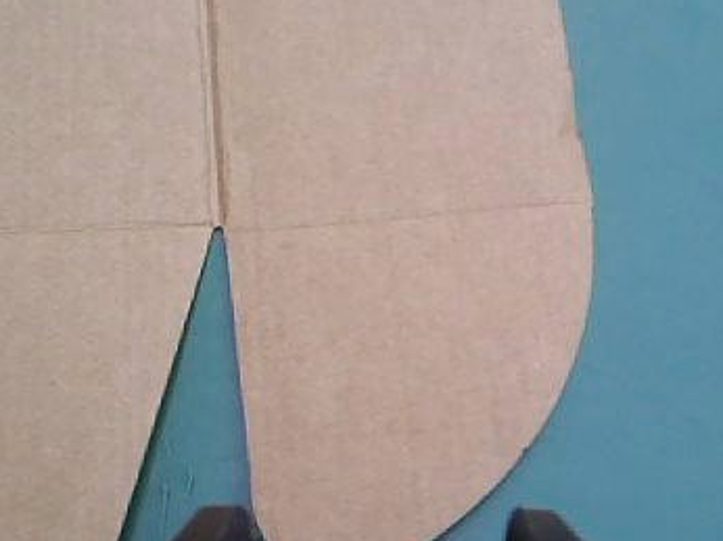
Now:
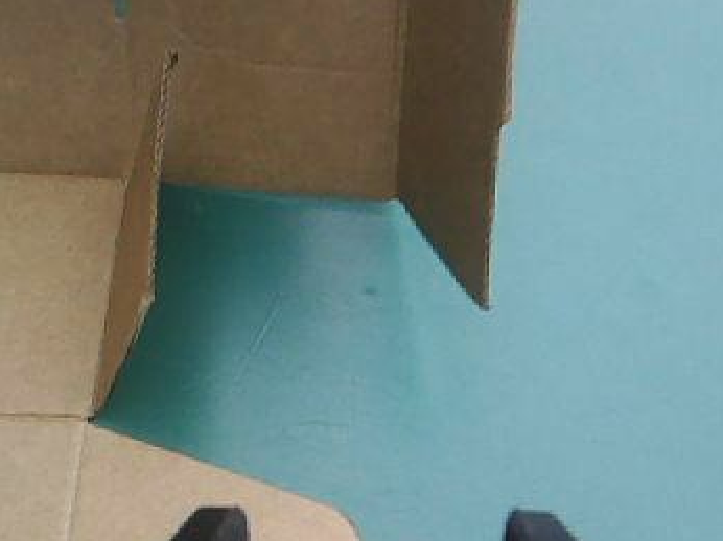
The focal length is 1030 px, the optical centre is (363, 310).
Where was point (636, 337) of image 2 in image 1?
[664, 76]
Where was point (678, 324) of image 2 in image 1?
[719, 56]
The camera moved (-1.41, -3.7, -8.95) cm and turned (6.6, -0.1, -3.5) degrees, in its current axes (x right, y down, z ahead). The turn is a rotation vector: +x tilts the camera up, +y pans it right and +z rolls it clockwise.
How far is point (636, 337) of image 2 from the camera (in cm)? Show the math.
In image 1: (664, 76)
Lens distortion: small
Without the rotation = (664, 76) rotated by (-6.6, 0.1, 3.5) degrees = (670, 216)
Parallax in y = 216 − 337 = -121 px
Pixels from centre = 216 − 310 = -94 px
Depth = (focal length × move down − pixels from centre × move ahead) / parallax = (1030 × (-3.7) − (-94) × (-8.95)) / (-121) = (-3811 − 841.3) / (-121) = -4652.3 / (-121) = 38.4 cm
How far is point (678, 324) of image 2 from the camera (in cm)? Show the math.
In image 1: (719, 56)
Lens distortion: small
Without the rotation = (719, 56) rotated by (-6.6, 0.1, 3.5) degrees = (725, 200)
Parallax in y = 200 − 324 = -124 px
Pixels from centre = 200 − 310 = -110 px
Depth = (focal length × move down − pixels from centre × move ahead) / parallax = (1030 × (-3.7) − (-110) × (-8.95)) / (-124) = (-3811 − 984.5) / (-124) = -4795.5 / (-124) = 38.7 cm
